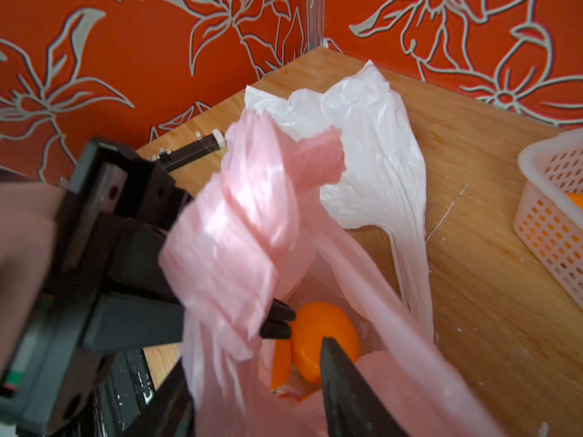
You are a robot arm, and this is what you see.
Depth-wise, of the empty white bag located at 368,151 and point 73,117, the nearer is the empty white bag located at 368,151.
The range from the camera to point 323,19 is 718mm.
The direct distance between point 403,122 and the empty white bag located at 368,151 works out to 60mm.
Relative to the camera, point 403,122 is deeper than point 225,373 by 311mm.
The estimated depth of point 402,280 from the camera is 321mm.
